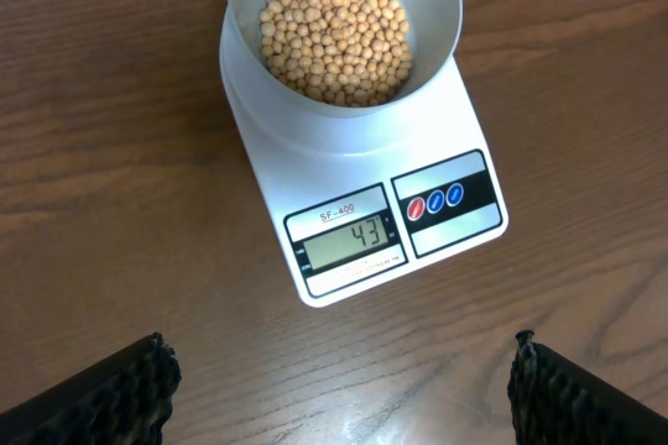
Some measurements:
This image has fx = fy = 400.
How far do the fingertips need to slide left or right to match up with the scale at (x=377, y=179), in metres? right 0.020
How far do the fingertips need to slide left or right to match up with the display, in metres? right 0.008
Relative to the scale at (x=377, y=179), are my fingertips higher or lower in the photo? lower
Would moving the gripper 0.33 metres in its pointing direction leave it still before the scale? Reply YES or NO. NO
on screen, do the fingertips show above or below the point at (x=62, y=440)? above
